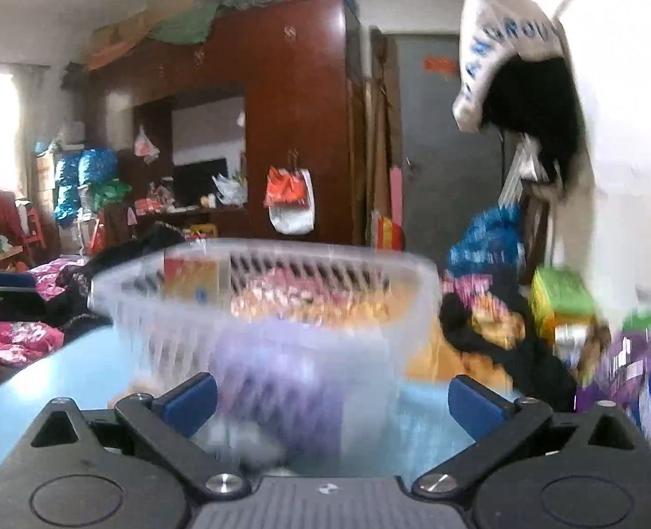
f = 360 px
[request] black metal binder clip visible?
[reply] No.
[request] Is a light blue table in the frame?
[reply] Yes.
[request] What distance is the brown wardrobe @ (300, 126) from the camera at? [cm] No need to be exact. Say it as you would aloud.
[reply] Two hundred thirty-nine centimetres.
